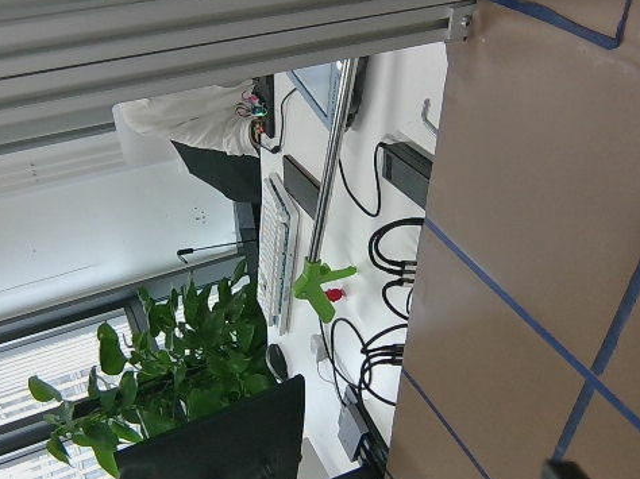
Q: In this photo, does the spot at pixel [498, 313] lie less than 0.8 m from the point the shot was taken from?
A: yep
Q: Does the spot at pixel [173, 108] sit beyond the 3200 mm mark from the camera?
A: nope
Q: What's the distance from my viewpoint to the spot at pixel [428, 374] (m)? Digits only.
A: 0.759
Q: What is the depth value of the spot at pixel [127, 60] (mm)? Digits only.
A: 402
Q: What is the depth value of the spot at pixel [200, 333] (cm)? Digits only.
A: 301.7
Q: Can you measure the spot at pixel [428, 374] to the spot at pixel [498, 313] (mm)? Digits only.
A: 189
